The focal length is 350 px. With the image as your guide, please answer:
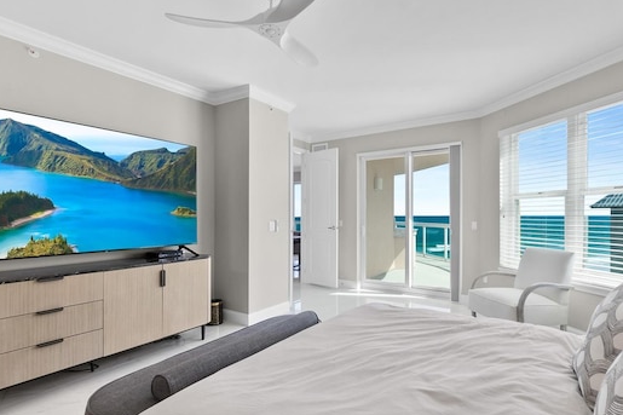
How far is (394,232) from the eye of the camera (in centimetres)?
550

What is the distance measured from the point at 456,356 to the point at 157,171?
304 centimetres

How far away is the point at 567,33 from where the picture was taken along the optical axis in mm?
2688

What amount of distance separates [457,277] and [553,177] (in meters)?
1.84

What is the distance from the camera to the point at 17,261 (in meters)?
2.62

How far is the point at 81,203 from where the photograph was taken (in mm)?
2893

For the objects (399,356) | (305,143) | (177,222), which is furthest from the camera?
(305,143)

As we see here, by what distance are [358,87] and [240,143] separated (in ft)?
4.69

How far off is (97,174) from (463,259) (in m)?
4.35

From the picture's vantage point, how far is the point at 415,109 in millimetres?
4618

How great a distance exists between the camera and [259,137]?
13.3 ft

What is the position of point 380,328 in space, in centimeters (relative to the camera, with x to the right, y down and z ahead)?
(35, 61, 173)

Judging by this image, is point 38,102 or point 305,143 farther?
point 305,143

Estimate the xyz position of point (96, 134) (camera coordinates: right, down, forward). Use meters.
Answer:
(-1.76, -0.59, 3.01)

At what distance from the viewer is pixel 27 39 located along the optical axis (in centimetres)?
277

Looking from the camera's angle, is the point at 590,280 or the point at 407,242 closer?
the point at 590,280

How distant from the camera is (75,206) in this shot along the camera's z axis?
2852 millimetres

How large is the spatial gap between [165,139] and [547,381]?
367 centimetres

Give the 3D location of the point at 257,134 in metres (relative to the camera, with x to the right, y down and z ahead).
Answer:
(-0.60, -0.80, 4.02)

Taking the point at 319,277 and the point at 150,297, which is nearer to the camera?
the point at 150,297

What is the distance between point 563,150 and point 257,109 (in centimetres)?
324

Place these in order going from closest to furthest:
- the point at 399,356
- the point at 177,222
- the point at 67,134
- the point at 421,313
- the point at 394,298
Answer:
the point at 399,356 < the point at 421,313 < the point at 67,134 < the point at 177,222 < the point at 394,298

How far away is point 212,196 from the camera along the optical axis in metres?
4.15
